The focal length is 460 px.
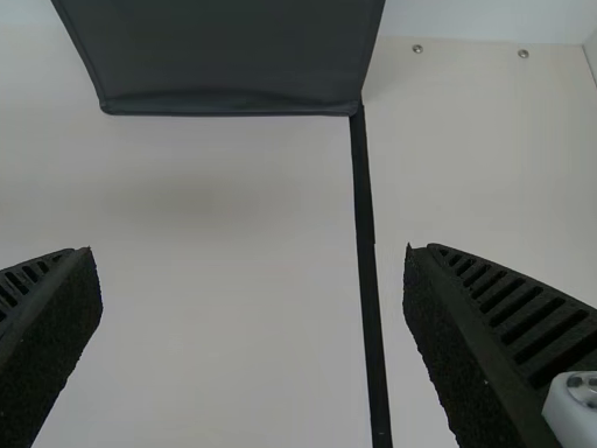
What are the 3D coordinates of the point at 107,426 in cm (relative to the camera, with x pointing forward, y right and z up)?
(38.1, -16.3, -17.3)

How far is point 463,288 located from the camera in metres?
0.095

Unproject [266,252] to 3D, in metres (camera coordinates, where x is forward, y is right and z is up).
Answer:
(0.460, -0.032, -0.029)

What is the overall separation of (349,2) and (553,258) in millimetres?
329

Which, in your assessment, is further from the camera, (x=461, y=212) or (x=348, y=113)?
(x=348, y=113)

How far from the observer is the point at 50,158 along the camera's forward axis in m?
0.488

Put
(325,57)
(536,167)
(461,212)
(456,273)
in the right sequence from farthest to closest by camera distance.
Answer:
(536,167) > (461,212) > (325,57) > (456,273)

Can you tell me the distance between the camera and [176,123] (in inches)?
20.44

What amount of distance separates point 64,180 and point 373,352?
0.363 meters

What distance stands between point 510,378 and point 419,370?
37.4cm

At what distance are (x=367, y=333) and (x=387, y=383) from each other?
0.157ft

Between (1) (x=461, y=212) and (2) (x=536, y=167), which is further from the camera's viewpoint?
(2) (x=536, y=167)

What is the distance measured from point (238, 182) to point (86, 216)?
160 millimetres

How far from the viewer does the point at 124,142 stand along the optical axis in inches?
19.81

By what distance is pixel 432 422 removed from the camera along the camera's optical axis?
15.86 inches

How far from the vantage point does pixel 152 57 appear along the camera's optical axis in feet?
1.466

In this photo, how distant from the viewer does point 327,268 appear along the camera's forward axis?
0.457 meters

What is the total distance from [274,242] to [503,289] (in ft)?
1.244

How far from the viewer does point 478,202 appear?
0.504 m

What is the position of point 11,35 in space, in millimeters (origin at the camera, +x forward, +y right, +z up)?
(558, -359, 235)

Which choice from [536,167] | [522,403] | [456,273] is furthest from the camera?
[536,167]

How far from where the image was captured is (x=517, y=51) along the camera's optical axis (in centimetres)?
60.7

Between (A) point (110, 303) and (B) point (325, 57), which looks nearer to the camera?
(A) point (110, 303)
